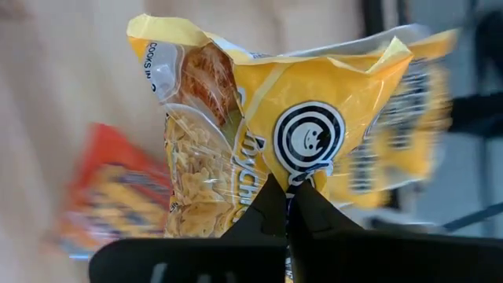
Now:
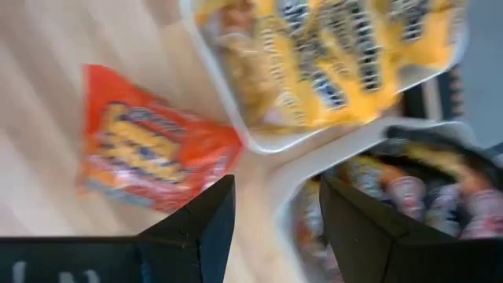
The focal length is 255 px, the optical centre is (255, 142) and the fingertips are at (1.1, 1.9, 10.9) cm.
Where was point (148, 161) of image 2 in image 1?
[135, 226]
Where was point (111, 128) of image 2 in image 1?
[103, 188]
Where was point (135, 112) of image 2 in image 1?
[133, 175]
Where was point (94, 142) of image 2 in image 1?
[78, 199]
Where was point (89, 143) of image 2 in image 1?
[71, 199]
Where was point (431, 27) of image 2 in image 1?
[416, 142]
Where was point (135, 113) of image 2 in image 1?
[132, 177]
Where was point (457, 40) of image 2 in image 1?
[436, 156]
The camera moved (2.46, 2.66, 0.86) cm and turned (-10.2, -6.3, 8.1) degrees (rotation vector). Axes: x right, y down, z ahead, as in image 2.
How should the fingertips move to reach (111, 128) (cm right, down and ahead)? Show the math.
Match in image 1: (103, 188)
Lens distortion: small
Without the rotation = (103, 188) rotated by (10.2, 6.3, -8.1) degrees = (146, 158)
Parallax in x = 146 - 111 = 35 px
Pixels from centre = 146 - 255 = -109 px
Depth = (focal length · move right - pixels from centre · move ahead) / parallax = (255 · 2.46 - (-109) · 0.86) / 35 = (627.3 - (-93.74)) / 35 = 721.04 / 35 = 20.6 cm
Right of the camera = (x - centre x) · depth / focal length = (111 - 255) · 20.6 / 255 = -11.6 cm
Down from the camera = (y - centre y) · depth / focal length = (128 - 142) · 20.6 / 255 = -1.1 cm
Offset = (right, down, depth) - fingertips = (-11.6, -1.1, 20.6) - (1.1, 1.9, 10.9) = (-12.7, -3.0, 9.7) cm
Would the fingertips close on that exact spot? no
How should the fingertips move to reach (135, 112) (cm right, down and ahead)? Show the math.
Match in image 1: (133, 175)
Lens distortion: small
Without the rotation = (133, 175) rotated by (10.2, 6.3, -8.1) degrees = (169, 143)
Parallax in x = 169 - 135 = 34 px
Pixels from centre = 169 - 255 = -86 px
Depth = (focal length · move right - pixels from centre · move ahead) / parallax = (255 · 2.46 - (-86) · 0.86) / 34 = (627.3 - (-73.96)) / 34 = 701.26 / 34 = 20.6 cm
Right of the camera = (x - centre x) · depth / focal length = (135 - 255) · 20.6 / 255 = -9.7 cm
Down from the camera = (y - centre y) · depth / focal length = (112 - 142) · 20.6 / 255 = -2.4 cm
Offset = (right, down, depth) - fingertips = (-9.7, -2.4, 20.6) - (1.1, 1.9, 10.9) = (-10.8, -4.3, 9.7) cm
Would the fingertips close on that exact spot? no
